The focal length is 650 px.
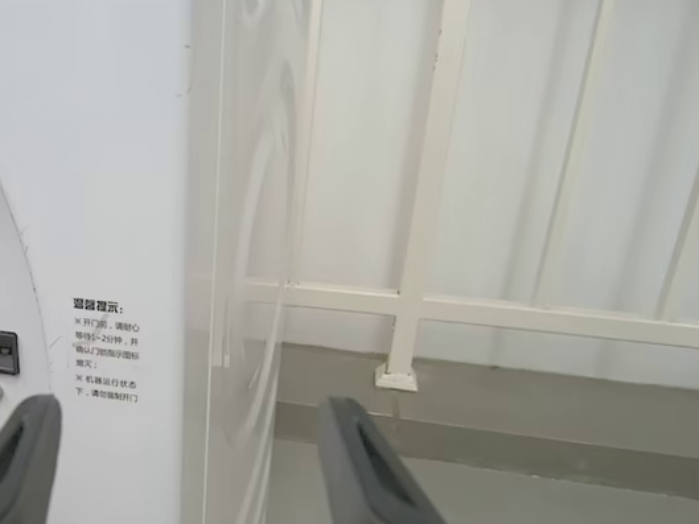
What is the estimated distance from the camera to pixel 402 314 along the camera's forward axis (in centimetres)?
127.7

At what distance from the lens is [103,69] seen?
0.781ft

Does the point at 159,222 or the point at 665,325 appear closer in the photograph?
the point at 159,222

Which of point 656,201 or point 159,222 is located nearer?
point 159,222

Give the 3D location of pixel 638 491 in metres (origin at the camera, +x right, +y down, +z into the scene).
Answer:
(0.461, 0.378, 1.165)

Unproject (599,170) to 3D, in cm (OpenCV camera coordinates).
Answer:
(42.1, -15.2, 133.4)

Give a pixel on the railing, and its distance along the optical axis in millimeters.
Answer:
(441, 99), 1167 millimeters

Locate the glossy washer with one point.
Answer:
(250, 99)

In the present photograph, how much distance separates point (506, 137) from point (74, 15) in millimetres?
1155

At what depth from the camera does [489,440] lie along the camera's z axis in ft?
3.816

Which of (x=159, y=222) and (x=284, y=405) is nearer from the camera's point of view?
(x=159, y=222)

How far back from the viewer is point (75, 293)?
25.8 cm

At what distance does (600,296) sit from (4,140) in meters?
1.284

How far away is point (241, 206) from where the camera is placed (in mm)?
364

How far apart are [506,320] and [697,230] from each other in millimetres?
307

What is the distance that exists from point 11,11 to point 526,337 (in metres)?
1.292

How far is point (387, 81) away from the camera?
1.292m

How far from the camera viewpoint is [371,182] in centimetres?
132.9

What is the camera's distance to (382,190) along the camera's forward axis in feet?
4.365
